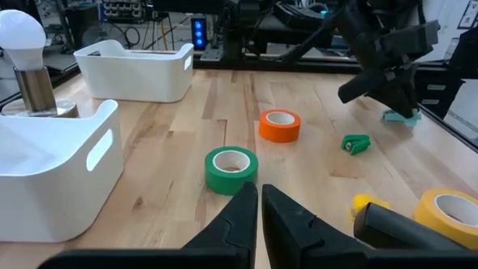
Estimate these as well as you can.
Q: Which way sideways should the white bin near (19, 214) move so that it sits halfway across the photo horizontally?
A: Right
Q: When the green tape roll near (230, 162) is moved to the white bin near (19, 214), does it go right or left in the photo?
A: Left
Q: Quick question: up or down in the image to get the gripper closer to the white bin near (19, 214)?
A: Down
